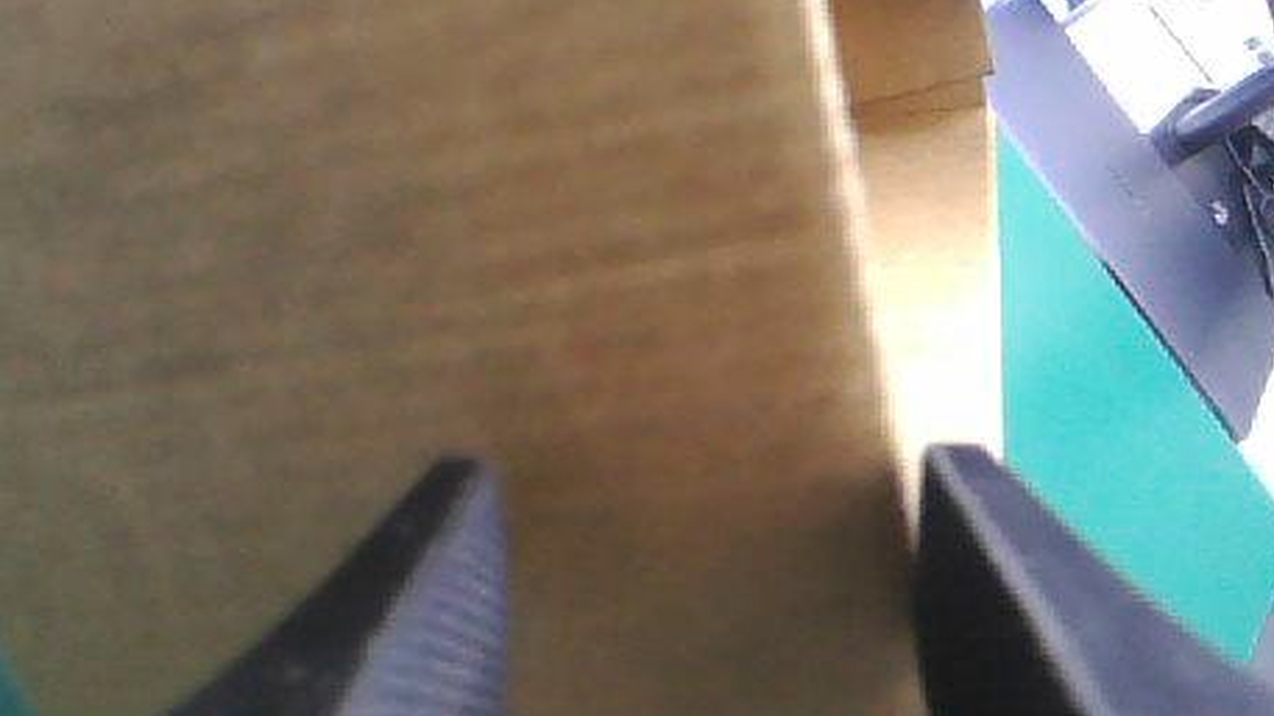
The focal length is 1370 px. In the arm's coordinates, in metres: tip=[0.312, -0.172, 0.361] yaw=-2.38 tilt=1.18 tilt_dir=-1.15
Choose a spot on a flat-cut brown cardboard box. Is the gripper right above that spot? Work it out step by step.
Flat-cut brown cardboard box: pixel (333, 93)
Spot straight below the gripper: (715, 552)
Gap right in the picture ≈ -0.045 m
Gap up in the picture ≈ 0.022 m
Picture right, in the arm's axes = (cos(yaw), sin(yaw)) = (cos(-2.38), sin(-2.38)) = (-0.724, -0.690)
Picture up, in the arm's axes = (-sin(yaw), cos(yaw)) = (0.690, -0.724)
Move = gap right × picture right + gap up × picture up = -0.045 × (-0.724, -0.690) + 0.022 × (0.690, -0.724) = (0.048, 0.015) m
Goal = tip + move = (0.312, -0.172) + (0.048, 0.015) = (0.360, -0.157) m
Distance to move = √(0.048² + 0.015²) = 0.050 m
Lined up (within 0.02 m)? 0.050 ≥ 0.02, so no
